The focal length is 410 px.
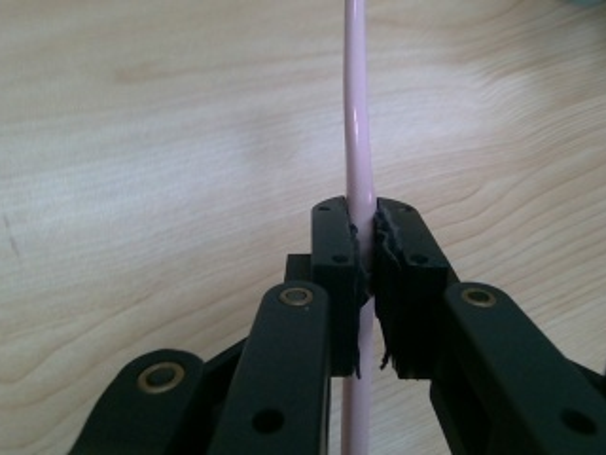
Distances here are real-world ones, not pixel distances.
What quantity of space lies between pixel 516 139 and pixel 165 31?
0.176 m

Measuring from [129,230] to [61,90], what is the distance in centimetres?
6.4

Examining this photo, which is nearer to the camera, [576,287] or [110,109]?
[110,109]

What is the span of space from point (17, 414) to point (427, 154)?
20.3 cm

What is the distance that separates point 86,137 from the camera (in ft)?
0.568

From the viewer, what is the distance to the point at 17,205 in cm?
16.7

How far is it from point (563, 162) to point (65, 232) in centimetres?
24.0

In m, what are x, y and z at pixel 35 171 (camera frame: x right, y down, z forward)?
(-0.108, -0.023, 0.169)

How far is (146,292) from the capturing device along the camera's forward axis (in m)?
0.172

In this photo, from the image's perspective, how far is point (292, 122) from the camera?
7.40 inches

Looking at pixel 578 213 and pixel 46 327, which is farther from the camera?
pixel 578 213

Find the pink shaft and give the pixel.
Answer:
(356, 141)

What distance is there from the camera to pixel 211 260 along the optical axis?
0.177 meters

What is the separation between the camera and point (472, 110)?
8.02 inches

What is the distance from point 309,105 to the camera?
7.48 inches

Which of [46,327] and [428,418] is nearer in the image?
[46,327]

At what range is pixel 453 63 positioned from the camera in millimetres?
204

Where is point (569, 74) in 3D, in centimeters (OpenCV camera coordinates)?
(14.4, -8.3, 21.5)
